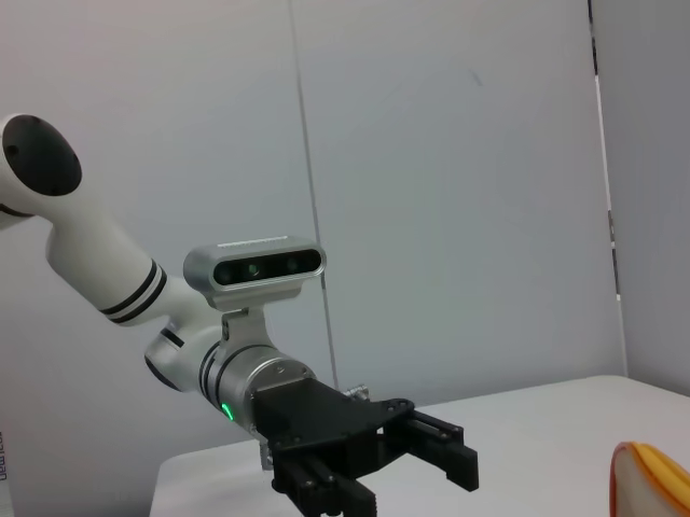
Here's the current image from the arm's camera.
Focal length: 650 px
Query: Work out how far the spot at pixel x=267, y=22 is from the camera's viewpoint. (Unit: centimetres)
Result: 87.4 cm.
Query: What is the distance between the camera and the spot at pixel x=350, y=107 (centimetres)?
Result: 90.5 cm.
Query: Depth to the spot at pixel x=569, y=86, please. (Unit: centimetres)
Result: 95.9 cm.
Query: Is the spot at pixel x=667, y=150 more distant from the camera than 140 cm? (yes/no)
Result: No.
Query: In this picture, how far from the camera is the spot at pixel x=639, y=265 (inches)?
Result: 37.1 in.
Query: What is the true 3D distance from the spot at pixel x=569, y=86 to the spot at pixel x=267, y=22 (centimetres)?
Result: 44.2 cm.
